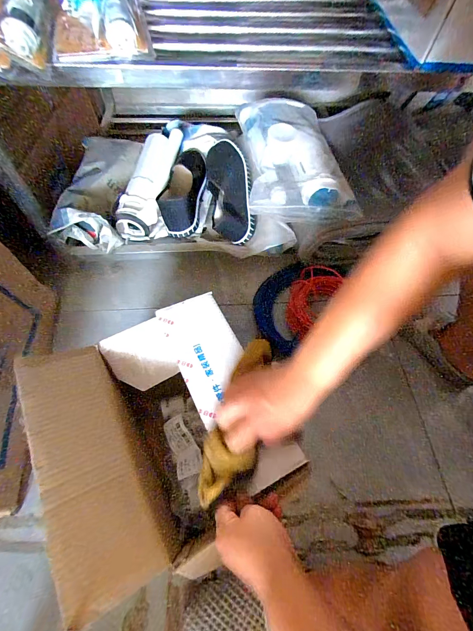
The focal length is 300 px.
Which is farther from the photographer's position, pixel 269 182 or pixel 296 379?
pixel 269 182

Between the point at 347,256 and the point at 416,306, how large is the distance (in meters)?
0.396

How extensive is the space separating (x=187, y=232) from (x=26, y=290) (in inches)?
13.83

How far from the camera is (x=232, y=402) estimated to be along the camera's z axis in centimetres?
36.9

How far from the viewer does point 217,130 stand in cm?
82.2

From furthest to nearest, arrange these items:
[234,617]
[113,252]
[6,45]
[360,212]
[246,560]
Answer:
1. [113,252]
2. [360,212]
3. [234,617]
4. [6,45]
5. [246,560]

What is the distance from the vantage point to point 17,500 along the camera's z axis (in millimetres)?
478

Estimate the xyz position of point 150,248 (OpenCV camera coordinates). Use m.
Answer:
(-0.203, -0.160, 0.696)

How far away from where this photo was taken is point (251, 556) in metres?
0.286

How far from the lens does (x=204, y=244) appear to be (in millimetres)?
683

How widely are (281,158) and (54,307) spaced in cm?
59.5

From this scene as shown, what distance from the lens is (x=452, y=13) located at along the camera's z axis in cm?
35.8

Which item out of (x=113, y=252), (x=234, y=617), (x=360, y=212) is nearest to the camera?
(x=234, y=617)

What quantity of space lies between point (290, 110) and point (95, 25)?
43.9cm

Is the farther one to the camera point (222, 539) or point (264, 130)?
point (264, 130)

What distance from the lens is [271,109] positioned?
2.233ft

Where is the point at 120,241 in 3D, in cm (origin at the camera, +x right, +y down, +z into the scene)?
(-26.5, -17.0, 67.3)

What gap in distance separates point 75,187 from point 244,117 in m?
0.438

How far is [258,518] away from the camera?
31.7 cm

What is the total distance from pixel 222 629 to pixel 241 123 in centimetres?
96.4

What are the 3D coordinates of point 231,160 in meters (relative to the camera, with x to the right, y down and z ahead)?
(-0.012, -0.366, 0.689)

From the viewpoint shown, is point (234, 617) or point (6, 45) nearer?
point (6, 45)

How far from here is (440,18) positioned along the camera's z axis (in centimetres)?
36.0
